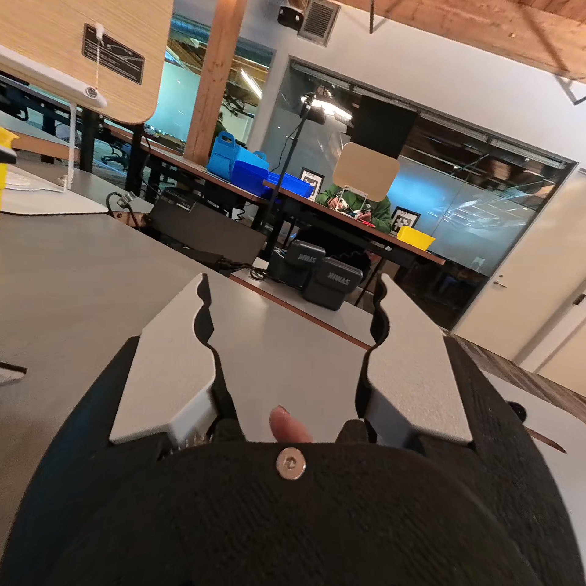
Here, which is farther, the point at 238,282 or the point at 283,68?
the point at 283,68

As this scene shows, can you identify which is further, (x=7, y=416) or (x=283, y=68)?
(x=283, y=68)

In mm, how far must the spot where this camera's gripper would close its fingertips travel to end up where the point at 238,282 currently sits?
260

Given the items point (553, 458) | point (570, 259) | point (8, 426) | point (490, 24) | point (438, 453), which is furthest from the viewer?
point (570, 259)

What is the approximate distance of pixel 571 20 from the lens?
2.460m

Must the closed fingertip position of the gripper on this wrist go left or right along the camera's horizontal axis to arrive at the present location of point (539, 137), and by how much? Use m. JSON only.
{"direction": "right", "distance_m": 2.844}

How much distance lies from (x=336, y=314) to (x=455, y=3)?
4192 mm

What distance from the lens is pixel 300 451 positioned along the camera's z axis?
0.171 feet

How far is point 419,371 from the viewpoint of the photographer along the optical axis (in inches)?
2.91

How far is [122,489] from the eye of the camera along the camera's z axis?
0.162 ft

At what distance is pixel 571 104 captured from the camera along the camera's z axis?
2.690 meters

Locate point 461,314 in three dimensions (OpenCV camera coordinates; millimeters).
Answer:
(2421, 309, 3530)

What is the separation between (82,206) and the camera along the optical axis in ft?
1.321

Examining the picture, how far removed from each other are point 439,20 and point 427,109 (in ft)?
2.686

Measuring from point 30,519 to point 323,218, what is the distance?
169.8cm

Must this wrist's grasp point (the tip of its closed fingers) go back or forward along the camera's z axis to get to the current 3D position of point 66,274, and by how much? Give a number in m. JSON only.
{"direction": "forward", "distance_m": 0.090}

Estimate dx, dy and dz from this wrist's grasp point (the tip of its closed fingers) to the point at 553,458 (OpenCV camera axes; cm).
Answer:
(32.0, 21.7, 14.9)

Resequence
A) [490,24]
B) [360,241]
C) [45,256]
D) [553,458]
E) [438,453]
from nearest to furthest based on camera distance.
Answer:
1. [438,453]
2. [45,256]
3. [553,458]
4. [360,241]
5. [490,24]

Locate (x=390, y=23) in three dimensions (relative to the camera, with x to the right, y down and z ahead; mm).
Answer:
(1142, -3169, 2889)

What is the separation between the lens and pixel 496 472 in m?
0.052

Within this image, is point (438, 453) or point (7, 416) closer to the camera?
point (438, 453)

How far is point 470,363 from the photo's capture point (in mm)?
77

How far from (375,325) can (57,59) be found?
0.521m

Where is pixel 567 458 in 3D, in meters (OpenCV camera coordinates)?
(0.357, 0.214, 0.319)

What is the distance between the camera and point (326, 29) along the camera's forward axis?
303.8 centimetres

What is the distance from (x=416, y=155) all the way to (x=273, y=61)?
7.499ft

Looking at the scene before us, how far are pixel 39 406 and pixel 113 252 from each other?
23.4cm
